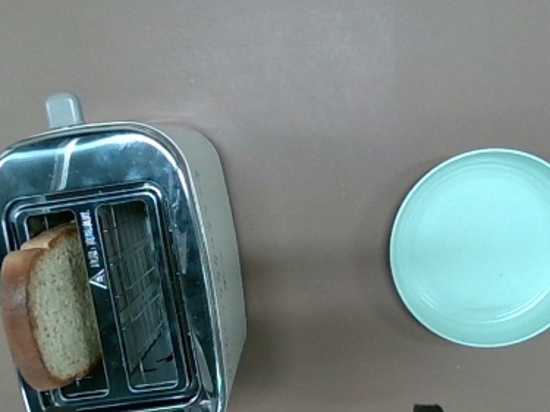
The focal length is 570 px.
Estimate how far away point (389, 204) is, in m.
0.57
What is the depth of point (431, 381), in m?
0.60
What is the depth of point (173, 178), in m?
0.39
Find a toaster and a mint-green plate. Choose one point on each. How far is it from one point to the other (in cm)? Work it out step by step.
Toaster: at (140, 188), depth ≈ 39.4 cm
Mint-green plate: at (492, 239), depth ≈ 57.0 cm
Offset in the image plane ≈ 31.2 cm
Depth offset = 57.0 - 39.4 = 17.6 cm
Distance = √(offset in the image plane² + depth offset²) = √(31.2² + 17.6²) = 35.8 cm
